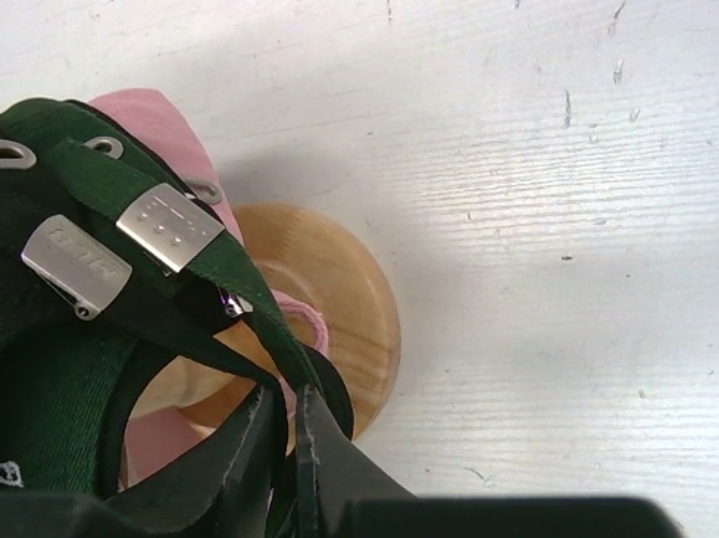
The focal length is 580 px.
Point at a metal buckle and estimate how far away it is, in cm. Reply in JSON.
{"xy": [68, 259], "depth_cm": 13.3}
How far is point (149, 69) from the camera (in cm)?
35.6
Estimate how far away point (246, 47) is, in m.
0.33
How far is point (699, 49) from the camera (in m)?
0.24
